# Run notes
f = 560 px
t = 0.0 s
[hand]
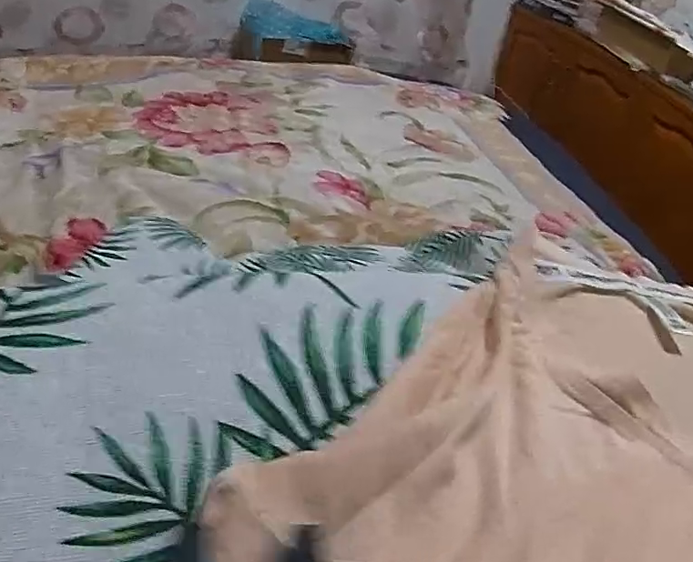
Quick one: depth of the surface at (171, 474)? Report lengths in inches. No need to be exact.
5 inches
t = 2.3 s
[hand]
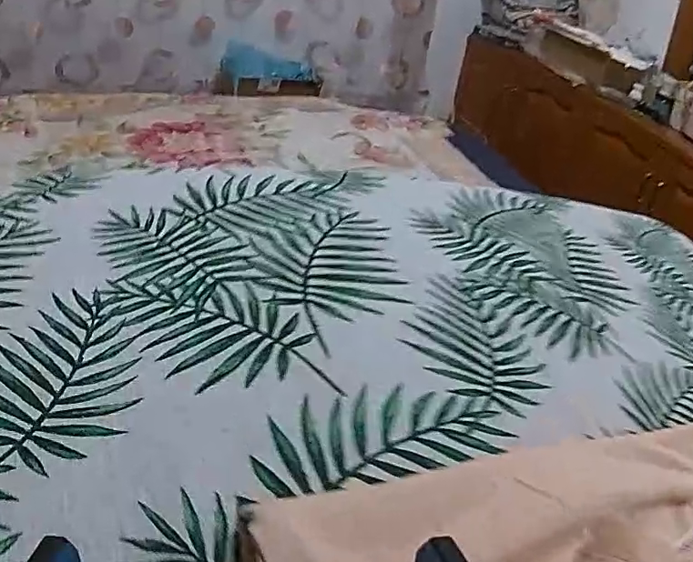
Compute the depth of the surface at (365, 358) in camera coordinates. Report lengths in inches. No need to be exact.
10 inches
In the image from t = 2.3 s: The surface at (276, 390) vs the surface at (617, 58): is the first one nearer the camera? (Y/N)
Y
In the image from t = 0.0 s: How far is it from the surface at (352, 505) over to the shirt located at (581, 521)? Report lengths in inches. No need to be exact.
3 inches
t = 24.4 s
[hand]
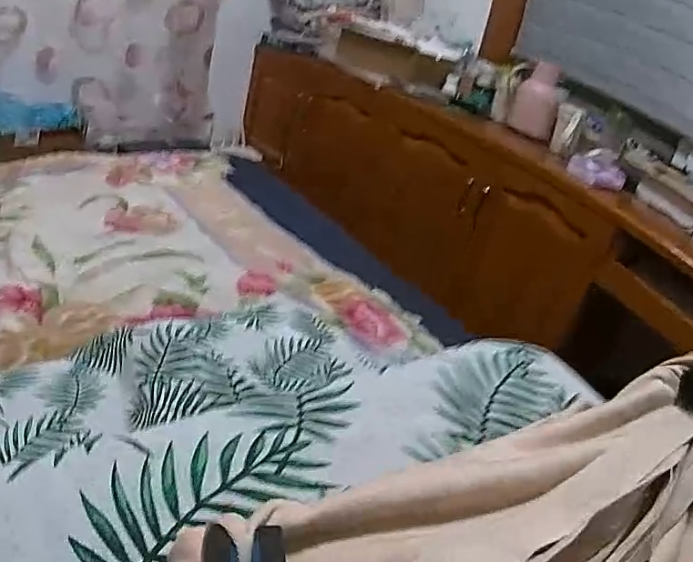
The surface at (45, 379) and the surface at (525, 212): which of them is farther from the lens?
the surface at (525, 212)
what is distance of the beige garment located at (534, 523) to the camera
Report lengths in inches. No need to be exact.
5 inches
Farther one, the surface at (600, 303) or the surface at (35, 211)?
the surface at (600, 303)
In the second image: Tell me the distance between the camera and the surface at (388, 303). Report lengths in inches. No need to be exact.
12 inches
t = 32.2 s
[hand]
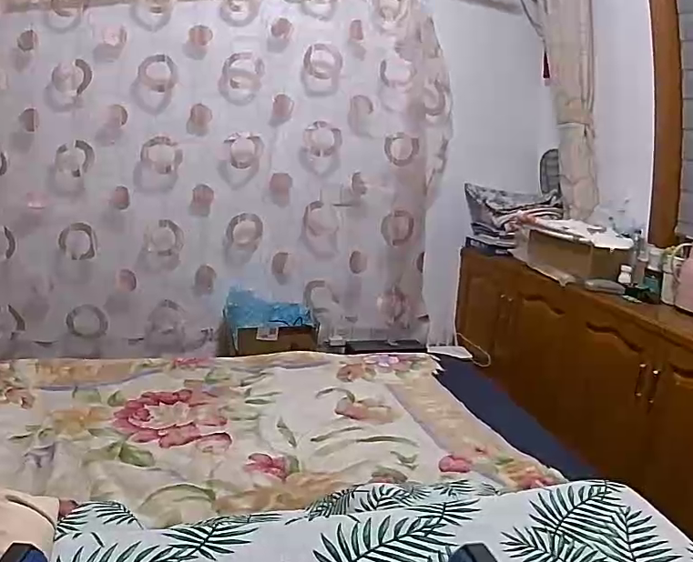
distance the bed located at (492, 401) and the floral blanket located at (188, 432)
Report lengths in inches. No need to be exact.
30 inches
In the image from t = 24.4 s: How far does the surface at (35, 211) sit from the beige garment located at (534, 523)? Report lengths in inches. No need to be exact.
41 inches
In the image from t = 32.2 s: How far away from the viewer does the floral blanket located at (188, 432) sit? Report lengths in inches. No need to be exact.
43 inches
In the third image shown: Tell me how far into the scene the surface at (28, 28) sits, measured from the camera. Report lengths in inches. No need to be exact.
59 inches
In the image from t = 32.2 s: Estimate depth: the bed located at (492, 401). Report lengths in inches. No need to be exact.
55 inches
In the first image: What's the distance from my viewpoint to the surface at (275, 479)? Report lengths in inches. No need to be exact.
5 inches
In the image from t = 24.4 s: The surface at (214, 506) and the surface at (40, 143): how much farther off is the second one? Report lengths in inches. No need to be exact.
51 inches
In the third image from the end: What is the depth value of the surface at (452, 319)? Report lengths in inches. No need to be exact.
12 inches
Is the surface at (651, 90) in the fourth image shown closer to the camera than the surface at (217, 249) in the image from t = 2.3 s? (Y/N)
N
